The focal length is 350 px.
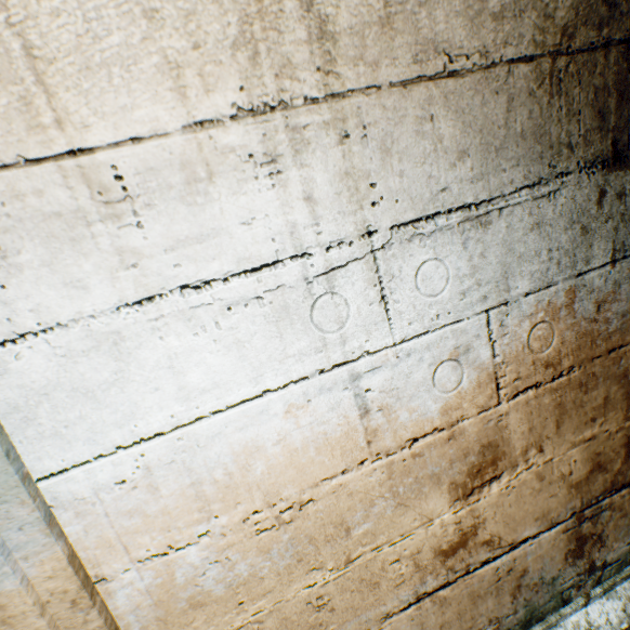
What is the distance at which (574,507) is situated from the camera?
1392mm

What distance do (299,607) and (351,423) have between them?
0.64m

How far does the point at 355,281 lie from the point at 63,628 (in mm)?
1154

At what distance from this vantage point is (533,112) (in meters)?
0.99

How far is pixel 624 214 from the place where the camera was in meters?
1.16

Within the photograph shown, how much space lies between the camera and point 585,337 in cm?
123

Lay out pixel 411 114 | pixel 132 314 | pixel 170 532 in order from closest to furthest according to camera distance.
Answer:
pixel 132 314 → pixel 411 114 → pixel 170 532

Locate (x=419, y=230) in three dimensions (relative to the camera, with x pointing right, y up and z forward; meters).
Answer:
(0.30, 0.24, 0.97)

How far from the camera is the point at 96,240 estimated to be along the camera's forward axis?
77 centimetres

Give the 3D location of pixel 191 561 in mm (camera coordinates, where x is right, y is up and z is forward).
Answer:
(-348, -692, 990)

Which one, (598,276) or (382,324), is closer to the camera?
(382,324)

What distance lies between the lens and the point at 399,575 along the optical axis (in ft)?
3.98

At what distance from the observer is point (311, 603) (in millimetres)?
1133

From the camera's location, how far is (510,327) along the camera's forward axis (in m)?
1.13

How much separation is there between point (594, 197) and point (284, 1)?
109 cm

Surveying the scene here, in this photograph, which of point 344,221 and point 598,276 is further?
point 598,276

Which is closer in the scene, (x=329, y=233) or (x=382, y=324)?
(x=329, y=233)

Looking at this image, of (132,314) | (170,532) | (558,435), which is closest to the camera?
(132,314)

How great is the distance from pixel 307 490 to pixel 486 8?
139cm

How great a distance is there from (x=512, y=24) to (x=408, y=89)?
0.34 metres

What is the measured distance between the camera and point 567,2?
3.00 ft

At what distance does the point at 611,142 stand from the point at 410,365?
0.96m

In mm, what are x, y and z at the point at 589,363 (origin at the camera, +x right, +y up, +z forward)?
(1002, -175, 1257)
